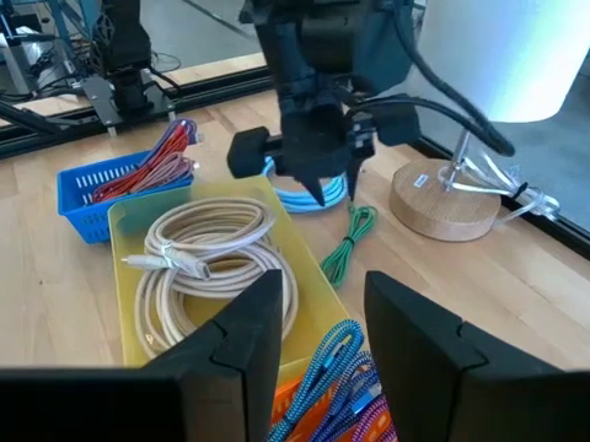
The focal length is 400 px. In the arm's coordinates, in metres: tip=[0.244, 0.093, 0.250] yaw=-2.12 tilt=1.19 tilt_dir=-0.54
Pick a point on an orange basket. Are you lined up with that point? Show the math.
Orange basket: pixel (311, 419)
Spot straight below the gripper: below the image
Error right in the image ≈ 0.001 m
Error up in the image ≈ 0.052 m
Image right, in the arm's axes = (cos(yaw), sin(yaw)) = (cos(-2.12), sin(-2.12)) = (-0.522, -0.853)
Image up, in the arm's axes = (-sin(yaw), cos(yaw)) = (0.853, -0.522)
Move = error right × image right + error up × image up = 0.001 × (-0.522, -0.853) + 0.052 × (0.853, -0.522) = (0.044, -0.028) m
Goal = tip + move = (0.244, 0.093) + (0.044, -0.028) = (0.288, 0.065) m
Length of the move = √(0.044² + (-0.028)²) = 0.052 m
Lined up (within 0.02 m)? 0.052 ≥ 0.02, so no
